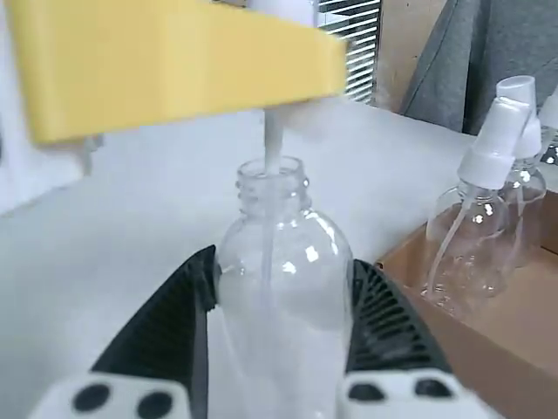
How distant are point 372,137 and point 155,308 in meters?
0.460

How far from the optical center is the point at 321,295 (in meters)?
0.122

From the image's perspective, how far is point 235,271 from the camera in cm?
11.8

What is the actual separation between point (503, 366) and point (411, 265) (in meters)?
0.080

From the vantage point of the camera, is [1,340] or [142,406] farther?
[1,340]

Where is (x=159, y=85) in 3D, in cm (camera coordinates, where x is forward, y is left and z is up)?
(6.4, 2.1, 2.0)

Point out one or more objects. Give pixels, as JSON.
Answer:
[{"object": "clear bottle", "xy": [281, 279]}]

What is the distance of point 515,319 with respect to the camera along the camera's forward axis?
272 millimetres

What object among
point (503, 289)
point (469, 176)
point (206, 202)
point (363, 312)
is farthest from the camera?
point (206, 202)

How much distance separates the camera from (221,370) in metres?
0.252

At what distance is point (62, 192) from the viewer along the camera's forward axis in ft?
1.421

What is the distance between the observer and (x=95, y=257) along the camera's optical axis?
34.6cm

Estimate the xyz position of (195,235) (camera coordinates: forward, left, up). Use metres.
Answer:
(0.366, 0.085, -0.024)

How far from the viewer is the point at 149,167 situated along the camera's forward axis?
0.473 m

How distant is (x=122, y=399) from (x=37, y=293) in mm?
295

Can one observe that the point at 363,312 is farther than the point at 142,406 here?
Yes

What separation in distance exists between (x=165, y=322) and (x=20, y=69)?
65 millimetres

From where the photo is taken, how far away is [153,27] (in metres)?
0.062
